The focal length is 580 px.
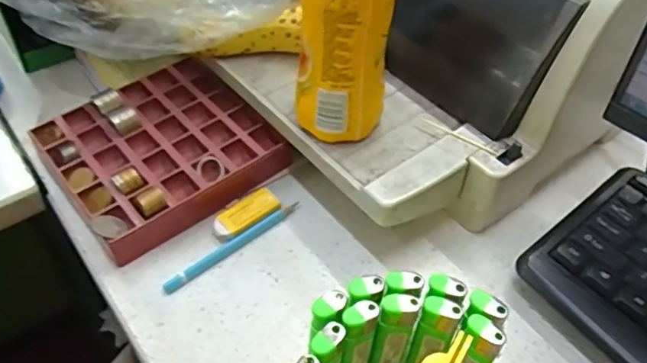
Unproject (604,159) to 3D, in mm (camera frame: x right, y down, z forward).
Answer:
(239, -19, 500)

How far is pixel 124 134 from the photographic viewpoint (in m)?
0.442

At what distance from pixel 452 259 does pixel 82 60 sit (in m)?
0.384

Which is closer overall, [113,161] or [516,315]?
[516,315]

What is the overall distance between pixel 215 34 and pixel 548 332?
31.9 centimetres

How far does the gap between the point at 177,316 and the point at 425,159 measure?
0.195m

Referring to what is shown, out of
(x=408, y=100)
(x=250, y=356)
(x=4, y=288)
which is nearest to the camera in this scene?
(x=250, y=356)

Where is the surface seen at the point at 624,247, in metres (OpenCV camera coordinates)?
(0.201, 0.044, 0.393)

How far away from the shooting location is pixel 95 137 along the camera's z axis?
17.51 inches

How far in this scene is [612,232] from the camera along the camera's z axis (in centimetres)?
40.1

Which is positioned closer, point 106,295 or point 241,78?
point 106,295

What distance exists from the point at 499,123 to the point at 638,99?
8.5 centimetres

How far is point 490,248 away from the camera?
427 mm

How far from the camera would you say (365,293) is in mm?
295

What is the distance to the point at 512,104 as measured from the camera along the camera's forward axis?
1.312 feet

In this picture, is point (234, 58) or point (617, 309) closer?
point (617, 309)

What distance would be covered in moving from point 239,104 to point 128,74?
135mm

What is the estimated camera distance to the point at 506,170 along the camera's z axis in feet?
1.303

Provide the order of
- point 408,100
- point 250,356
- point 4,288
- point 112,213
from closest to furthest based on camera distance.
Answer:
1. point 250,356
2. point 112,213
3. point 408,100
4. point 4,288

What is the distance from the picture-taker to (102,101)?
46.0 centimetres

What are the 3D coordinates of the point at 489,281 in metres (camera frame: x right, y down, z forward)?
(0.115, 0.070, 0.408)

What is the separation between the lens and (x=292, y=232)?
42.3 centimetres

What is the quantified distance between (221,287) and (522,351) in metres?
0.197
